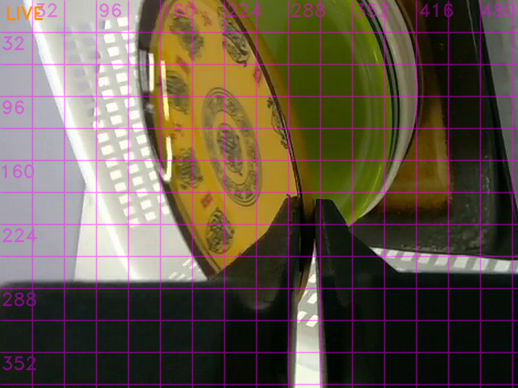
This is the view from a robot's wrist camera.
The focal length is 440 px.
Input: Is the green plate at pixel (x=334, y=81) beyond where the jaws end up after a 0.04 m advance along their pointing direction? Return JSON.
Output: {"answer": true}
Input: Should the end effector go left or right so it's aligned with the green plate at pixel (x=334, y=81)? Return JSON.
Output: {"answer": "right"}
